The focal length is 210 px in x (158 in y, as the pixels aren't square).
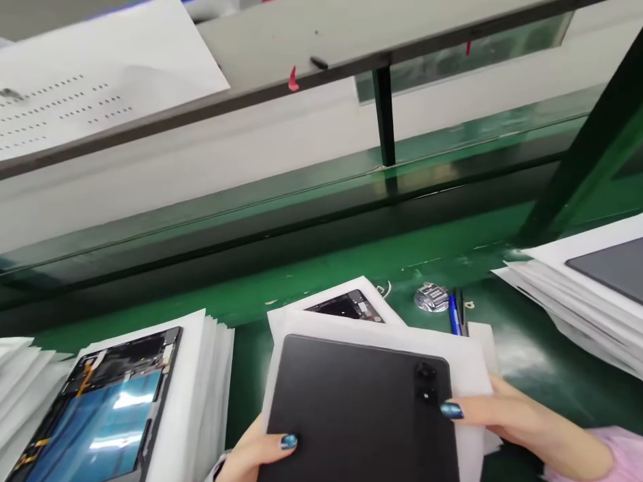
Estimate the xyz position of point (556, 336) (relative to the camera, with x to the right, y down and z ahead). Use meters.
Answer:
(0.339, 0.182, 0.296)

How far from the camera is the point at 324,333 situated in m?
0.219

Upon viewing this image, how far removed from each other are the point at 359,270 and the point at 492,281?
24.2 cm

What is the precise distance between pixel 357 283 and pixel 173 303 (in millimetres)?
482

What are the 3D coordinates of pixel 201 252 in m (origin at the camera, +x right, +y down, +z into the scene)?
(-0.381, 0.047, 0.688)

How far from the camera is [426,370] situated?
6.94 inches

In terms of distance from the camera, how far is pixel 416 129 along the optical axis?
1.356 m

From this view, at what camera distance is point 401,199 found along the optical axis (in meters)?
0.675

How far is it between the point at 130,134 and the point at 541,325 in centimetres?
93.5

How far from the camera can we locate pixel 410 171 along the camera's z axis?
3.098 ft

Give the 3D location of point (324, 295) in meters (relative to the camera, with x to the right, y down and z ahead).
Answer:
(0.006, 0.131, 0.387)

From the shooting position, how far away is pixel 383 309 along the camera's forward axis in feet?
1.118

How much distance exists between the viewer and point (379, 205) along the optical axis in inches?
27.33

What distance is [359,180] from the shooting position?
85.6 cm

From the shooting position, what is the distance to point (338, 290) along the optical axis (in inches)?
15.25
